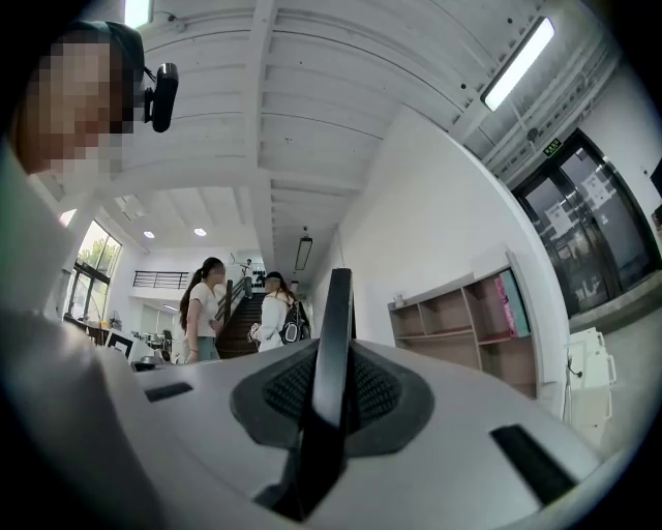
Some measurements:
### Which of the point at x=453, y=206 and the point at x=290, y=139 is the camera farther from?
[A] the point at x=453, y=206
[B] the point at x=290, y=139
[B] the point at x=290, y=139

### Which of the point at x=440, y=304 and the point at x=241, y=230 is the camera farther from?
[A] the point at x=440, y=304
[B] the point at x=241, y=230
[B] the point at x=241, y=230

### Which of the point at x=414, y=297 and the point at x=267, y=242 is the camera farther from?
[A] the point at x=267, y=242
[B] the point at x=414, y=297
[A] the point at x=267, y=242

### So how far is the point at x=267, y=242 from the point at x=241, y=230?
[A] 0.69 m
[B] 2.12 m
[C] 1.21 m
[C] 1.21 m

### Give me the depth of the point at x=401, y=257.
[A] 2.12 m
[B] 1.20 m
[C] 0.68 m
[B] 1.20 m

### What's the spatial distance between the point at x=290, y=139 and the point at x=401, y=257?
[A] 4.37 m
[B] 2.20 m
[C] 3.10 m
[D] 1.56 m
[D] 1.56 m

